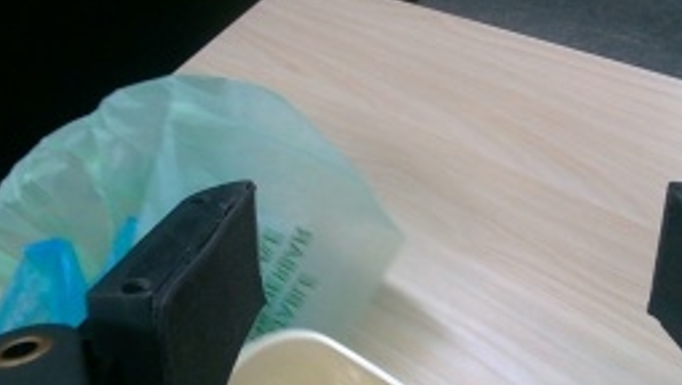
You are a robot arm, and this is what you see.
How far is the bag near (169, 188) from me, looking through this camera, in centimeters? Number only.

26.0

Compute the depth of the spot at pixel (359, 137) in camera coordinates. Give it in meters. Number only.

0.439

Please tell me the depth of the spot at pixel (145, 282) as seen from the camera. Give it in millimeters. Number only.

71

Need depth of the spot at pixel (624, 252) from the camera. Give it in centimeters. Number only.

31.6

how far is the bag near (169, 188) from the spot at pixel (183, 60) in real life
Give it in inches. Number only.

52.3

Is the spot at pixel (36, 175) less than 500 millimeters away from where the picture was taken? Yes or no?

Yes

